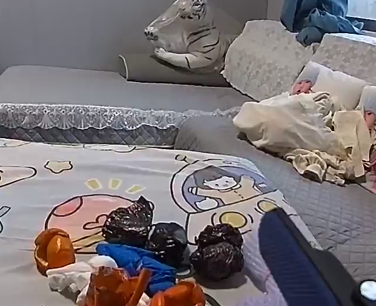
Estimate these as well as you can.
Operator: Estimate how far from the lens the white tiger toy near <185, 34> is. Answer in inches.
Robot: about 90.9 inches
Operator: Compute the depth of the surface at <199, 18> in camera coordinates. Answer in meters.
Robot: about 2.239 meters
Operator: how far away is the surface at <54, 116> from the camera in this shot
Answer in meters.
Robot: about 1.439 meters
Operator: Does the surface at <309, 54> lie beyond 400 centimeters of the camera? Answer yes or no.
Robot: no
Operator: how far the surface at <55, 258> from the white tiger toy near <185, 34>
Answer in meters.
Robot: about 2.127 meters
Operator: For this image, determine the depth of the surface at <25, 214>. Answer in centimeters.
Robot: about 48.8 centimeters
